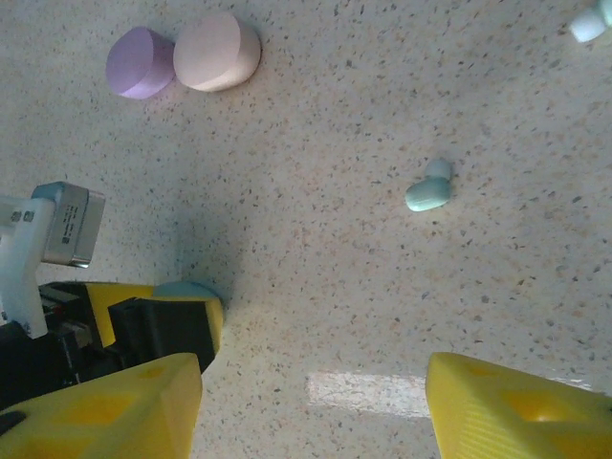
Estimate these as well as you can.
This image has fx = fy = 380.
**Order the pink case at pixel (217, 53) and the pale green earbud at pixel (427, 189) by distance to the camera: which is closest?**
The pale green earbud

**Is the point at (100, 375) or is the purple case at pixel (140, 62) the farther one from the camera?**
The purple case at pixel (140, 62)

**Estimate how far from the lens the point at (26, 148) is.**
416 mm

**What's the distance from my viewpoint to the point at (98, 311)?**
207 mm

**Estimate how far from the lens the point at (591, 207) is.**
156 mm

